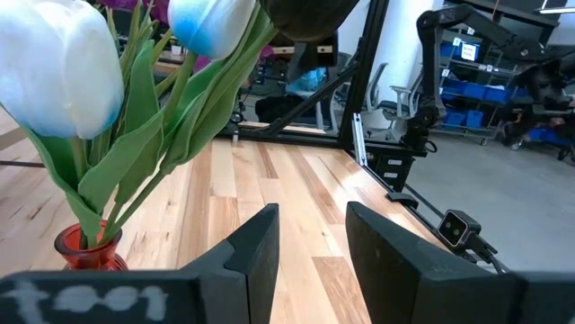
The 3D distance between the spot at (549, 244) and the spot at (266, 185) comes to 3.0 meters.
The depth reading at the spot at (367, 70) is 0.8 meters.
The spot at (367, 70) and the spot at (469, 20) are 0.3 meters apart.
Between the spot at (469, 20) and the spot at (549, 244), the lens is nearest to the spot at (469, 20).
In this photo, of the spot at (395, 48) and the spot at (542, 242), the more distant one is the spot at (395, 48).
